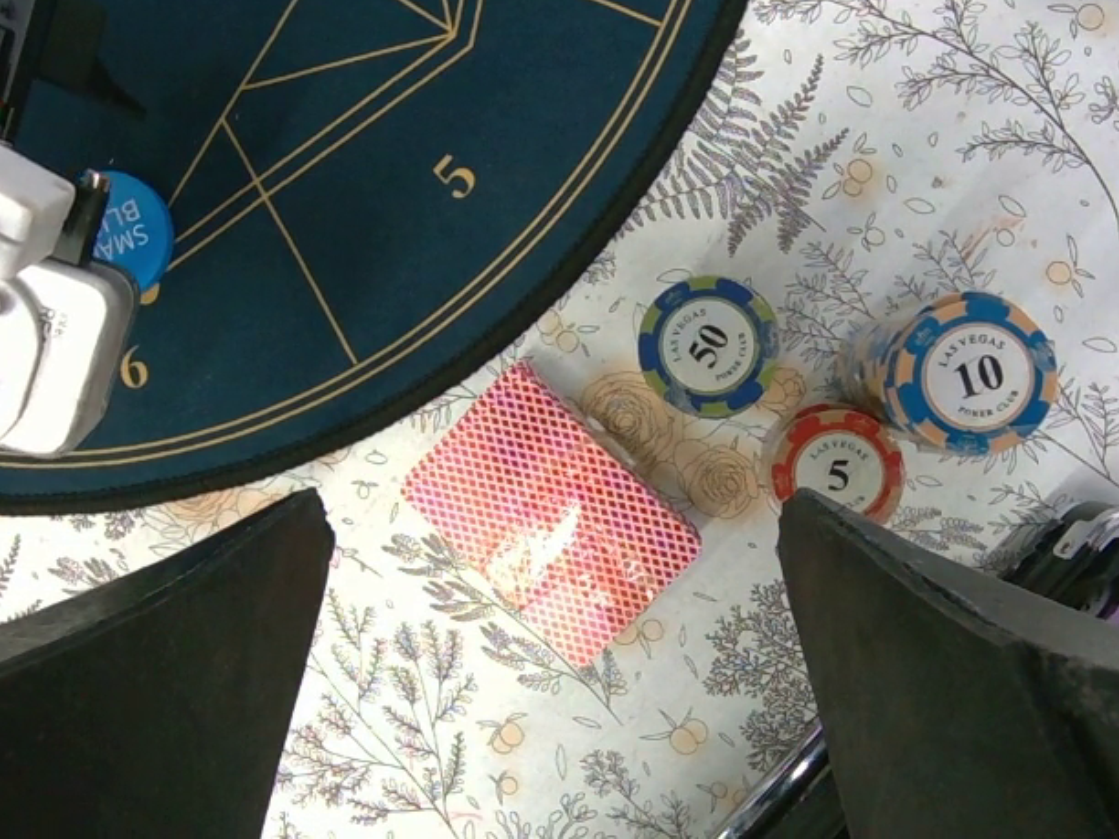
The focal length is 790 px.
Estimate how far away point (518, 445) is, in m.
0.28
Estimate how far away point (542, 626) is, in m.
0.28
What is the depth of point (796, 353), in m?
0.29
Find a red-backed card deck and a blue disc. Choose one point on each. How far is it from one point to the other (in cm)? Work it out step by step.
Red-backed card deck: pixel (578, 541), depth ≈ 27.7 cm
Blue disc: pixel (136, 218), depth ≈ 30.3 cm
Offset in the image plane ≈ 20.8 cm
Depth offset = 30.3 − 27.7 = 2.6 cm
Distance = √(offset in the image plane² + depth offset²) = √(20.8² + 2.6²) = 21.0 cm
